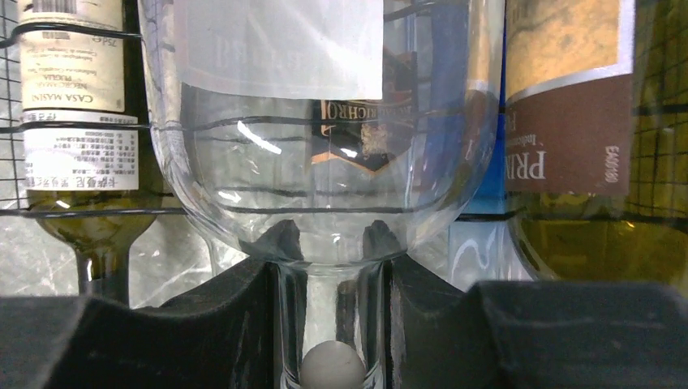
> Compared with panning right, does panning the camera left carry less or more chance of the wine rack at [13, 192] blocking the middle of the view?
More
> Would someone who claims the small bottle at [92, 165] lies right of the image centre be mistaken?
Yes
